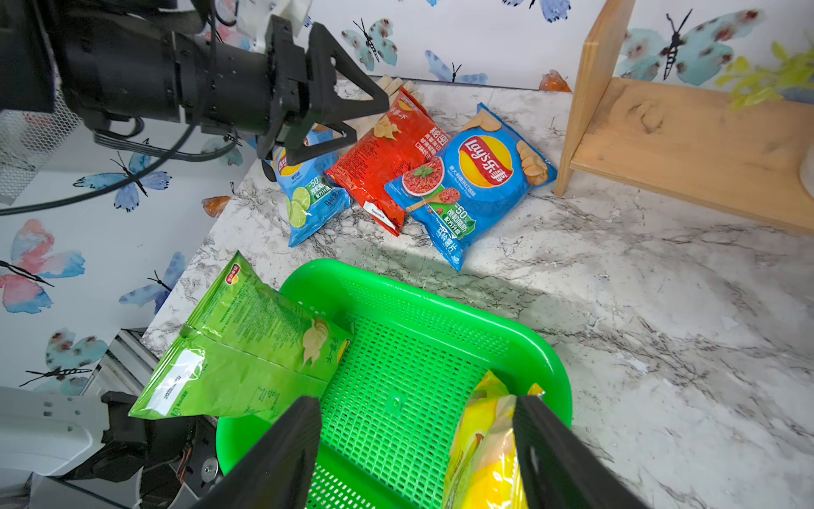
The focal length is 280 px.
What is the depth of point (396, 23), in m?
0.569
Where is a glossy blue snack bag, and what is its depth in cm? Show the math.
Position in the image: (462, 191)
Edge pixels: (424, 225), (518, 135)
Size in pixels = √((518 − 424)² + (225 − 135)²) = 130 px
True size ≈ 19.2 cm
Depth = focal length × true size / size in pixels = 280 × 19.2 / 130 = 41.4 cm
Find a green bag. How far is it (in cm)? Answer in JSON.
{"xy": [255, 352], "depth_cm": 31.2}
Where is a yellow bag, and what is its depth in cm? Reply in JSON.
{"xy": [481, 481], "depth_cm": 17.9}
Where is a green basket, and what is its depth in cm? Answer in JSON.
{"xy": [422, 352], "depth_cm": 40.5}
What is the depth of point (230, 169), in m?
0.718
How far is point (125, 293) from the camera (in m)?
0.599
